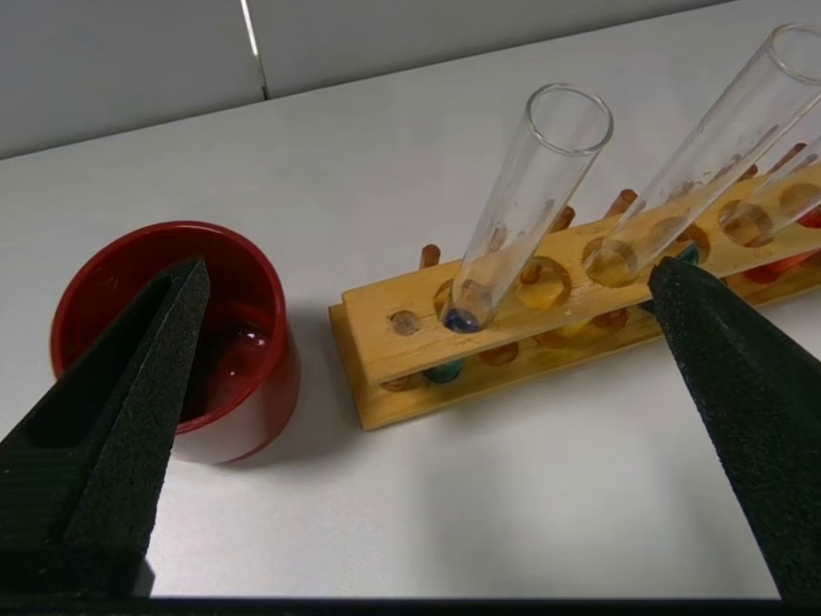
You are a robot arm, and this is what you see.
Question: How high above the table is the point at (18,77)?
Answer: 5.1 cm.

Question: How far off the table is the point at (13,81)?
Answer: 4.9 cm.

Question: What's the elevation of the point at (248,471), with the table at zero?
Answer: 0.0 cm.

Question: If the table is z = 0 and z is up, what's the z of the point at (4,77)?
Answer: 5.3 cm.

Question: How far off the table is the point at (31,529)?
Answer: 20.9 cm.

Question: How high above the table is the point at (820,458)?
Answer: 20.2 cm.

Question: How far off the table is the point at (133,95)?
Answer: 2.4 cm.

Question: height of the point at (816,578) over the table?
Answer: 19.4 cm.

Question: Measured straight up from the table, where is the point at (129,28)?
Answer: 6.6 cm.

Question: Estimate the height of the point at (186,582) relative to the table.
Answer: 0.0 cm.

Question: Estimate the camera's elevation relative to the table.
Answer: 27.8 cm.

